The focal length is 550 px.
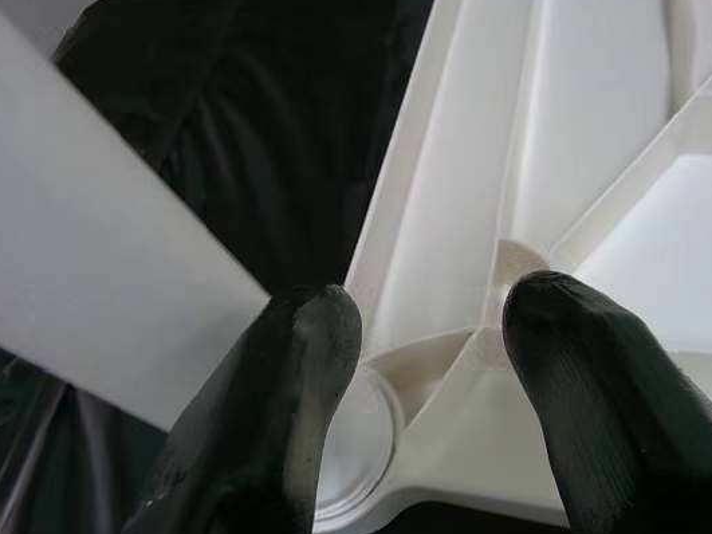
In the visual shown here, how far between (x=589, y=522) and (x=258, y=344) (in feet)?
0.16

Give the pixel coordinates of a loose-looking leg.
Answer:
[70,277]

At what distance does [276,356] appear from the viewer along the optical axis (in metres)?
0.07

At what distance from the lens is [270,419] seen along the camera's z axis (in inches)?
2.43

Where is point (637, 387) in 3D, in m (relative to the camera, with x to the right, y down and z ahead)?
(0.033, 0.014, 0.062)

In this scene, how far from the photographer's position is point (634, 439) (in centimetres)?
5.9

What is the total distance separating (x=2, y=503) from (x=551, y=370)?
10.54 inches

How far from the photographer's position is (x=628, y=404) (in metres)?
0.06

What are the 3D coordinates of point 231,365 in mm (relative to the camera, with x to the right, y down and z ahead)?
(-16, 12, 69)

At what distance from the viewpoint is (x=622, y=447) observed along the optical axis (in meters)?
0.06

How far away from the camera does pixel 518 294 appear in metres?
0.09

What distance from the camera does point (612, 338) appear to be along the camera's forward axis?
0.227ft

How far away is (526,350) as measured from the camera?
0.297ft

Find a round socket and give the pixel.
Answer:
[350,443]

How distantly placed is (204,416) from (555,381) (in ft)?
0.16
